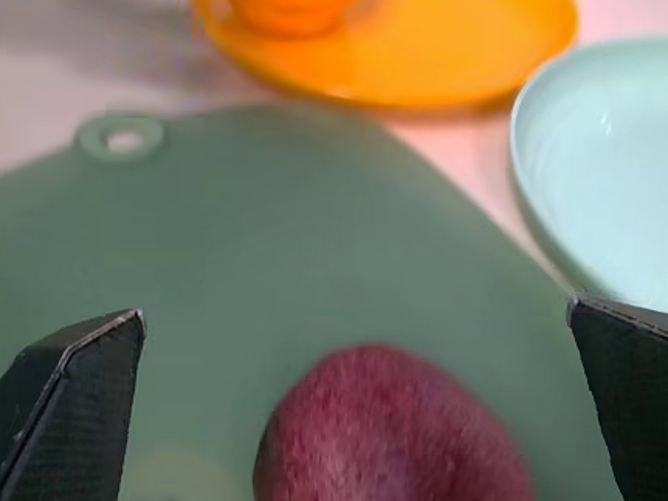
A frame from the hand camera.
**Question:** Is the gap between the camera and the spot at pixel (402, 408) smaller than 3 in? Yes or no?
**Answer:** no

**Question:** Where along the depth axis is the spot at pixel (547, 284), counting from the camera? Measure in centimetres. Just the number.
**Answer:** 22.0

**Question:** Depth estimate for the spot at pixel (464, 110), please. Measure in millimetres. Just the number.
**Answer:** 287

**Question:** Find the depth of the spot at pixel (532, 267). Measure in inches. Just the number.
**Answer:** 8.9

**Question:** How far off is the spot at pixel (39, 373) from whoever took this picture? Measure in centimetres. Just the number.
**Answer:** 6.8

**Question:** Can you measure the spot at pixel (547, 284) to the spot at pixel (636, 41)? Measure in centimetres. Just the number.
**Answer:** 15.7

